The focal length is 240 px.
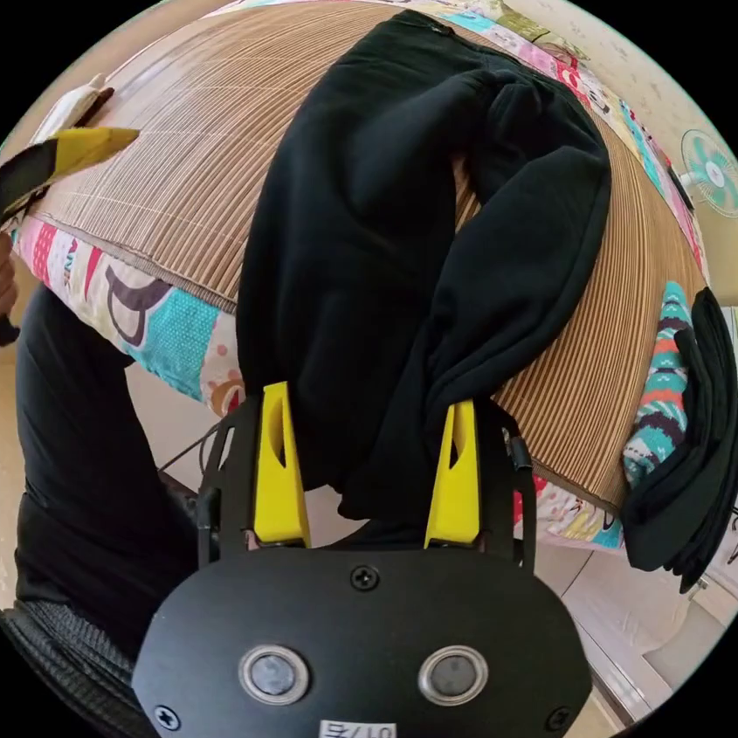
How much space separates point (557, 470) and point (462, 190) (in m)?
0.279

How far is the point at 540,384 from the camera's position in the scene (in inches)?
7.34

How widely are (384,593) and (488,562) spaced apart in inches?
1.02

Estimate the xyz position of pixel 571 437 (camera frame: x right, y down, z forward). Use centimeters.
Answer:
(21.3, 6.7, 19.6)

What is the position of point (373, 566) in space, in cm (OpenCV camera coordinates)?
(0.1, 4.3, 4.3)

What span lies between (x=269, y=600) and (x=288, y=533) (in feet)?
0.070

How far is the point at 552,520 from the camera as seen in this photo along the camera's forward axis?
0.203 metres

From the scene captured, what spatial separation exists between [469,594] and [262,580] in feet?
0.152

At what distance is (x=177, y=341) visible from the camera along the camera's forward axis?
156 mm

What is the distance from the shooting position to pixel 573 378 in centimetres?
19.4

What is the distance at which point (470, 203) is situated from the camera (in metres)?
0.169

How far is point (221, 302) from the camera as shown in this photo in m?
0.155

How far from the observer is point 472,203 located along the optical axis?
16.9 cm

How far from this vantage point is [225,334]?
156mm

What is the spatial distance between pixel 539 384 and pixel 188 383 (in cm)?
30.0

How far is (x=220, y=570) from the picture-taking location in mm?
38

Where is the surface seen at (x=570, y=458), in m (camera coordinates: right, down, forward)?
(0.220, 0.092, 0.198)
